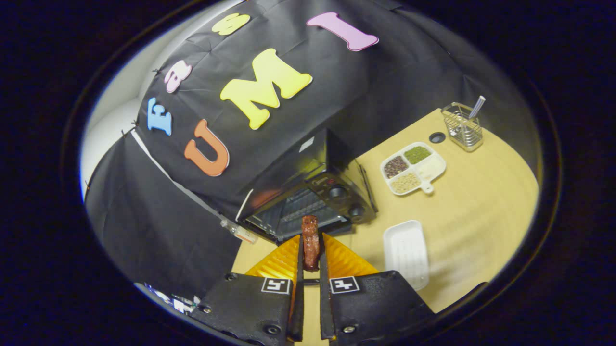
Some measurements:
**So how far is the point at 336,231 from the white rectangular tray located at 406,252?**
About 0.19 m

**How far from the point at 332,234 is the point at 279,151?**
About 0.46 m

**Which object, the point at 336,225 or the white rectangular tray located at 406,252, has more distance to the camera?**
The point at 336,225

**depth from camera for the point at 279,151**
About 0.67 m

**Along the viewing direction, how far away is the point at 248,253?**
About 0.57 m

